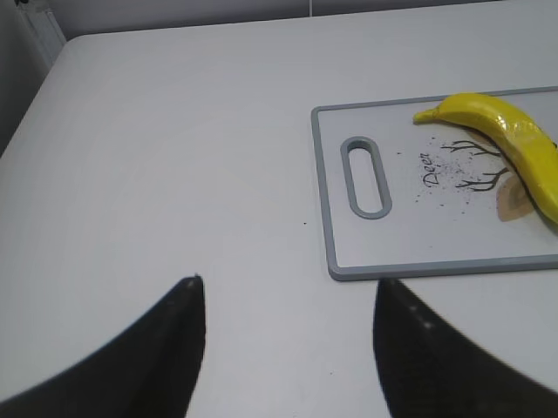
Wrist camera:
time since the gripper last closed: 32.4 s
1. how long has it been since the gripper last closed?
32.4 seconds
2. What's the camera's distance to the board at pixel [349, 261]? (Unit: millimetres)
378 mm
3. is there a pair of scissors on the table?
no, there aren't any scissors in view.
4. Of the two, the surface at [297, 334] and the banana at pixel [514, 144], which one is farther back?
the banana at pixel [514, 144]
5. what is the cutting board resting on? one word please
table
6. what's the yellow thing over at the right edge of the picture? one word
banana
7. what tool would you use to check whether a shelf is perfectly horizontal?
a spirit level
